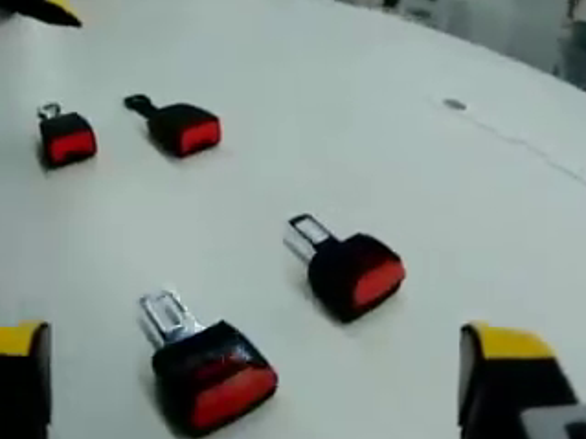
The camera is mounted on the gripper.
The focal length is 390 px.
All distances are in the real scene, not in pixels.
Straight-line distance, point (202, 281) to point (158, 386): eight centimetres.
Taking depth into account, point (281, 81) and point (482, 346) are forty-nine centimetres apart.
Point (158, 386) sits eighteen centimetres from the camera.
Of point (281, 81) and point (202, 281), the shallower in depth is point (202, 281).
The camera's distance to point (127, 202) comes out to twenty-nine centimetres.
